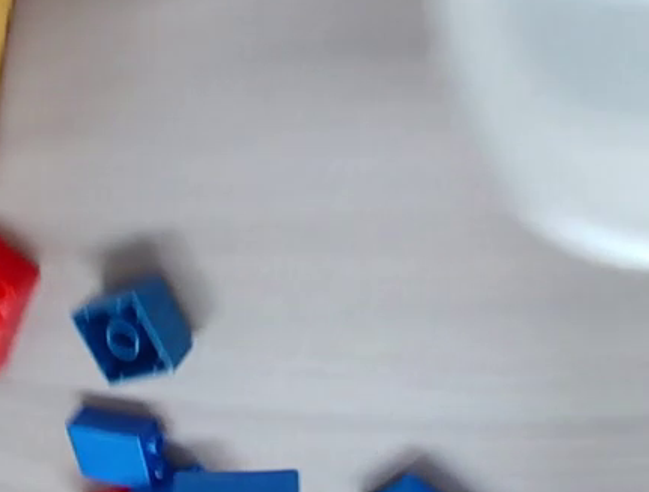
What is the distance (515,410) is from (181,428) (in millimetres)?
136

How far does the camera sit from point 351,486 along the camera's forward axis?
24.7 cm

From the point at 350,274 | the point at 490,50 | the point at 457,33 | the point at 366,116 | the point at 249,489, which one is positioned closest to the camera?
the point at 249,489

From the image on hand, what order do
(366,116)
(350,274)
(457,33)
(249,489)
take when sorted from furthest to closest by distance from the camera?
1. (350,274)
2. (366,116)
3. (457,33)
4. (249,489)

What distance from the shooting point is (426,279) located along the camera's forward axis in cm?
20.4

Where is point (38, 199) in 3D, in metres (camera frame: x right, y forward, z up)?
(-0.109, 0.226, 0.017)

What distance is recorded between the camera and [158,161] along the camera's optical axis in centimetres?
20.8

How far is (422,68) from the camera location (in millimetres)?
178

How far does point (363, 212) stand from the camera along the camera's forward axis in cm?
20.0

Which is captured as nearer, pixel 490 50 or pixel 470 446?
pixel 490 50

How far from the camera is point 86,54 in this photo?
0.20 metres

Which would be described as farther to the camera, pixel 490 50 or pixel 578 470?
pixel 578 470

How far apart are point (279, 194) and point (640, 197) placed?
0.376ft

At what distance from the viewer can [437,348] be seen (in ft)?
0.70

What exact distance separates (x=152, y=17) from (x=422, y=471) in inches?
7.57

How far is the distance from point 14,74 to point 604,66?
0.655 ft

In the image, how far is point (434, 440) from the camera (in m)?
0.23

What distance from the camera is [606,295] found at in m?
0.19

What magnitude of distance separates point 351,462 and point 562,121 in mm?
150

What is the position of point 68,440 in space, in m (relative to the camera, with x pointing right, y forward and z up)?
(-0.120, 0.278, -0.095)

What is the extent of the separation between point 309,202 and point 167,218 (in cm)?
5.2

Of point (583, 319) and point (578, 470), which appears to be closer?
point (583, 319)

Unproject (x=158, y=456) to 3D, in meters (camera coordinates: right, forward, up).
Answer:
(-0.069, 0.256, -0.091)
